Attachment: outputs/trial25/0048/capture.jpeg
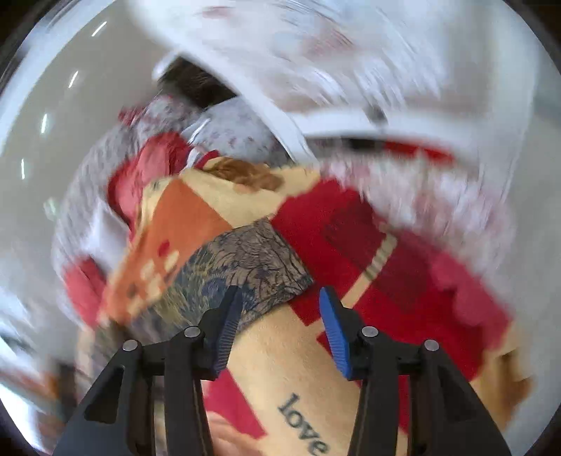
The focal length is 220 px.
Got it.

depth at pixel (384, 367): 5.4 centimetres
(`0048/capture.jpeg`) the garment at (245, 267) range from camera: 20.3 centimetres
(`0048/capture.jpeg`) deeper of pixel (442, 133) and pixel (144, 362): pixel (442, 133)
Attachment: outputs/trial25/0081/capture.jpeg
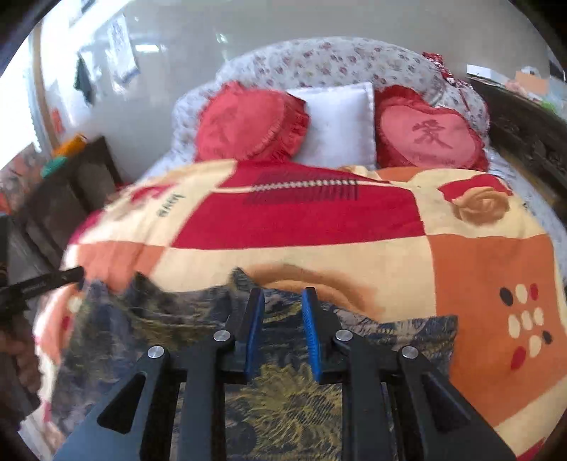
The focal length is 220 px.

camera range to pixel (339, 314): 15.6 centimetres
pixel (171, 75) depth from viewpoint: 83.4 centimetres
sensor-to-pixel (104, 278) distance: 25.2 centimetres
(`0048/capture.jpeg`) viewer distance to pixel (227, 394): 16.8 centimetres
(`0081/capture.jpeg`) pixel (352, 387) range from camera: 5.2 centimetres
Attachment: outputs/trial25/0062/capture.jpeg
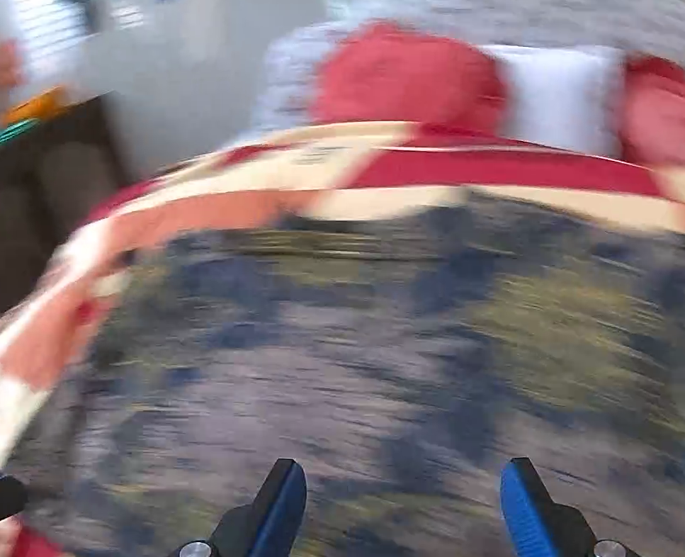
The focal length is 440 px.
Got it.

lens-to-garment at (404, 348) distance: 24.7 centimetres
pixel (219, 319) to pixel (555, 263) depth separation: 6.5 centimetres
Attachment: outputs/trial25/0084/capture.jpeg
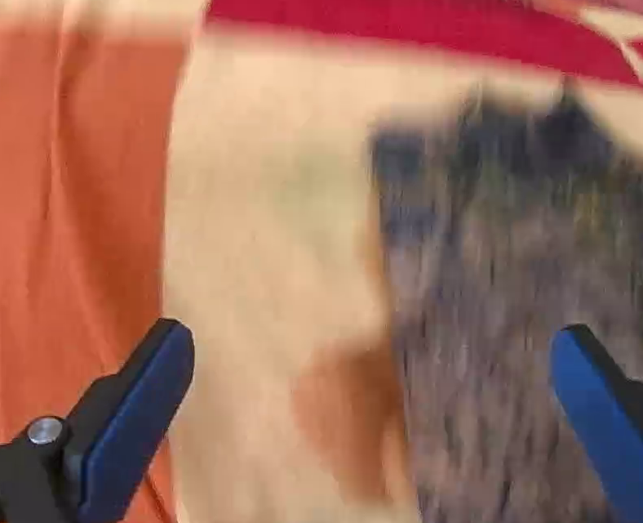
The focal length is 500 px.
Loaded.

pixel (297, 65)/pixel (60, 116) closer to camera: pixel (60, 116)
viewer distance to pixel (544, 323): 18.1 centimetres
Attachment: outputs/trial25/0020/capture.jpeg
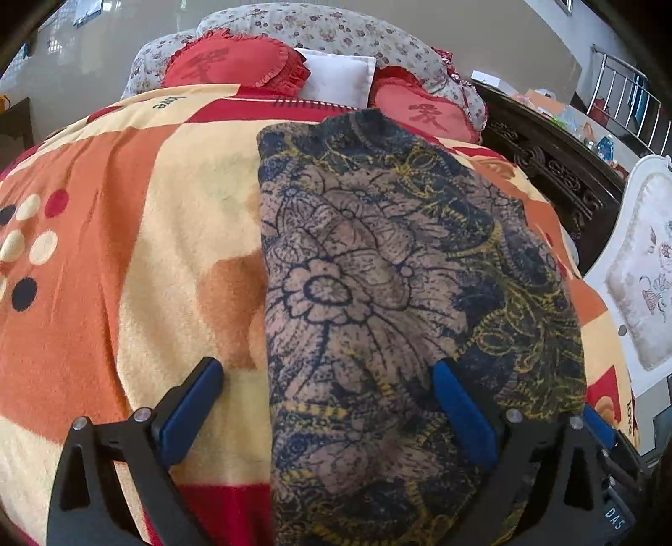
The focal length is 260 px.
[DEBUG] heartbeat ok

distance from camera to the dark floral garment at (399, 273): 12.3 centimetres
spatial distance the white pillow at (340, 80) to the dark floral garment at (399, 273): 67.8 centimetres
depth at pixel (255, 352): 11.0 centimetres
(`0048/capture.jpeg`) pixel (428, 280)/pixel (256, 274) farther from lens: pixel (256, 274)
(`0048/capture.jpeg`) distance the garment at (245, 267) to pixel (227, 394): 13.5 centimetres
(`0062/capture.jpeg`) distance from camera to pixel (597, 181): 34.7 centimetres
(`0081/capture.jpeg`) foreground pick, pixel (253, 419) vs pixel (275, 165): pixel (253, 419)
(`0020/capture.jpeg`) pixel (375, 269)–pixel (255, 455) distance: 9.3 centimetres
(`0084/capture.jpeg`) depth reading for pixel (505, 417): 16.6 centimetres
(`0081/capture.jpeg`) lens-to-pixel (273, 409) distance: 13.2 centimetres
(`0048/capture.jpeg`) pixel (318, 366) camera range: 13.5 centimetres
